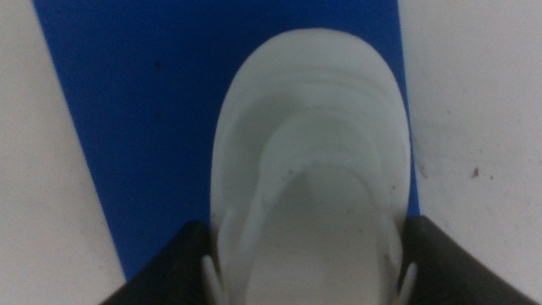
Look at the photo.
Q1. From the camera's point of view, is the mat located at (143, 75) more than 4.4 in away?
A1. Yes.

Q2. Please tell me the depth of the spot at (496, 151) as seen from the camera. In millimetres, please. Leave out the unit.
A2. 142

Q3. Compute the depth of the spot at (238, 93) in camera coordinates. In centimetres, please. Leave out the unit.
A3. 14.1

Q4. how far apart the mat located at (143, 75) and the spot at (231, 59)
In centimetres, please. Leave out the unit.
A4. 2.8

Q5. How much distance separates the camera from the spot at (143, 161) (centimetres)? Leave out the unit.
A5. 15.7

